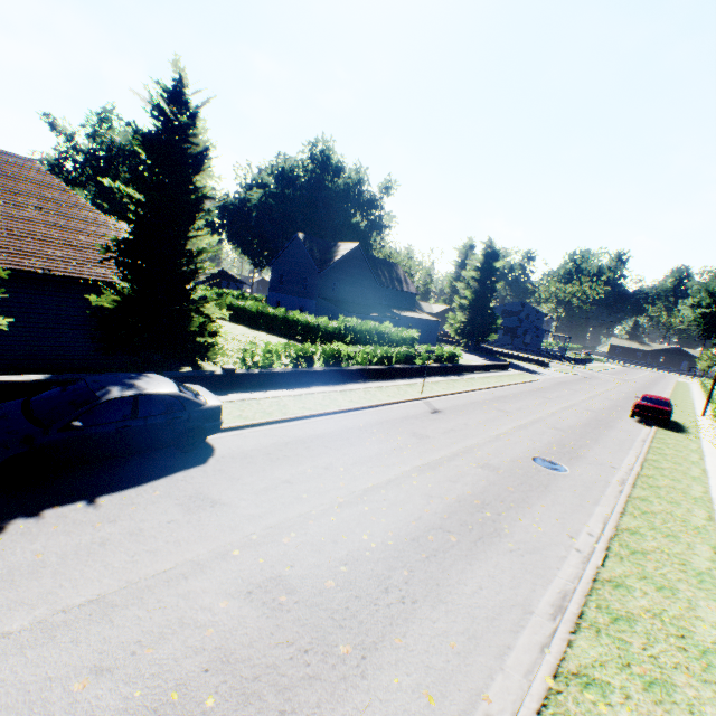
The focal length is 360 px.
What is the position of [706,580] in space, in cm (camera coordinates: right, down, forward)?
(699, 446, 718)

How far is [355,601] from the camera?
5.35m

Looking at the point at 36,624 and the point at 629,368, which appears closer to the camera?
the point at 36,624

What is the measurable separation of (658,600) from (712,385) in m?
30.5

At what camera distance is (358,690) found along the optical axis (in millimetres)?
4141

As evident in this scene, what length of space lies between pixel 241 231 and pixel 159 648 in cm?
6005

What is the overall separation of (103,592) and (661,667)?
25.4ft

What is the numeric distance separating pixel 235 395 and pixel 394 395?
303 inches

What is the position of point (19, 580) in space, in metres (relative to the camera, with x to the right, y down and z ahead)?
(-4.50, 2.95, 4.76)

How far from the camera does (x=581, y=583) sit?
6445 millimetres

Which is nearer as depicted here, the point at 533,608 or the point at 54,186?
the point at 533,608

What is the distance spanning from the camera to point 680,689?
4.73m

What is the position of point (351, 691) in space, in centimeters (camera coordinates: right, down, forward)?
(-7, 384, 411)

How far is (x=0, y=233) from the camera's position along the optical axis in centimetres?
1223

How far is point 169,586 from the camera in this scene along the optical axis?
16.6ft

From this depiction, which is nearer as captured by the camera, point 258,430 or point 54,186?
point 258,430

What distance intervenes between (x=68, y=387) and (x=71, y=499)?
257 cm

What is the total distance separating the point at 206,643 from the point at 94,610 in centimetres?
152

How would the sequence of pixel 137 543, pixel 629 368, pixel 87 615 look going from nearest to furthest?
pixel 87 615 < pixel 137 543 < pixel 629 368

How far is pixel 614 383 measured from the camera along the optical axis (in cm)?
4206

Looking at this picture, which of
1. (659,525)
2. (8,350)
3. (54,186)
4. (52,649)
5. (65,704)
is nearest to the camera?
(65,704)

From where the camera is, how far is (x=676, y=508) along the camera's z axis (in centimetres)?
1030

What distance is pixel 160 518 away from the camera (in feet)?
20.9
